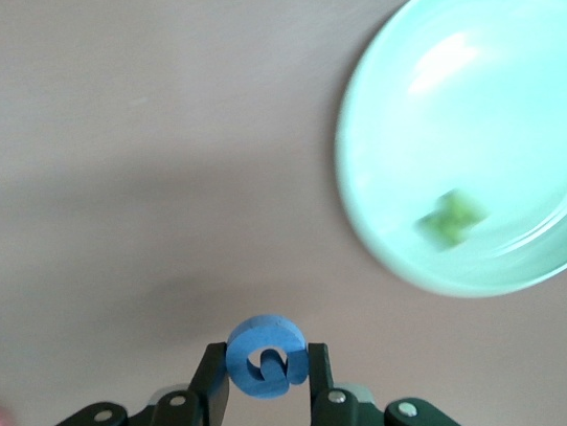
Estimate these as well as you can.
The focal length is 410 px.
The mint plate at pixel (500, 132) and the blue letter at pixel (266, 356) differ in depth, and the closer of them is the blue letter.
Relative to the camera, the spot at (533, 411) is deeper than the spot at (511, 215) by 2 inches.
The actual distance between the blue letter at pixel (266, 356) and the mint plate at pixel (500, 132) is close to 8 inches.
